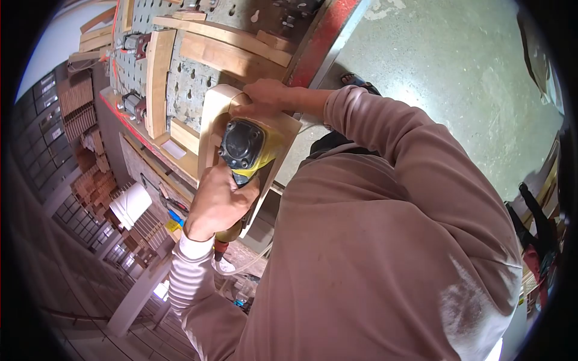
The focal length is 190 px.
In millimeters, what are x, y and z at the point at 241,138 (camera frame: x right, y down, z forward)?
(-55, -43, 207)

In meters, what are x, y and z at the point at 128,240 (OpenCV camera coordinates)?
(-10.304, 4.166, 7.974)

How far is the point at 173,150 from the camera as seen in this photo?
0.727m

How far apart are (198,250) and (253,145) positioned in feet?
0.563

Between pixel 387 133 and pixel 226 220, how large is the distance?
24.4cm

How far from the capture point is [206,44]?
42.6 centimetres

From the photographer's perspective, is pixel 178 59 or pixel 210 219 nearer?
pixel 210 219

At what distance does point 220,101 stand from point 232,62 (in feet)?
0.608

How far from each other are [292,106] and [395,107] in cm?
16.7

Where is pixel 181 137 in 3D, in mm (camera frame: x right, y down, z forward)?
(-485, -176, 724)

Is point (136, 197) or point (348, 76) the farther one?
point (136, 197)

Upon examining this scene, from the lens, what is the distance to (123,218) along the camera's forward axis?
3.380 ft

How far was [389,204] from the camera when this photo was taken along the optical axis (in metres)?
0.171

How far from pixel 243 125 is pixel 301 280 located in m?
0.193

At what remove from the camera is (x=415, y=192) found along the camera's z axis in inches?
6.74

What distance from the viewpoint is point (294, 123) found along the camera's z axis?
370mm

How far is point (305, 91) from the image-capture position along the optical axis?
0.295 metres

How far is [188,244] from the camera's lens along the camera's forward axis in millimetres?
215

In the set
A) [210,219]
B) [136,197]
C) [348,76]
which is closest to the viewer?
[210,219]

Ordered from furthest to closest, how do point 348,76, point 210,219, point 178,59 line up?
point 348,76, point 178,59, point 210,219

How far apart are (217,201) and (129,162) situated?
1.537 metres

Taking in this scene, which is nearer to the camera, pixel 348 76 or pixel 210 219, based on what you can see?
pixel 210 219

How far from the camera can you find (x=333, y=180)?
0.951 feet
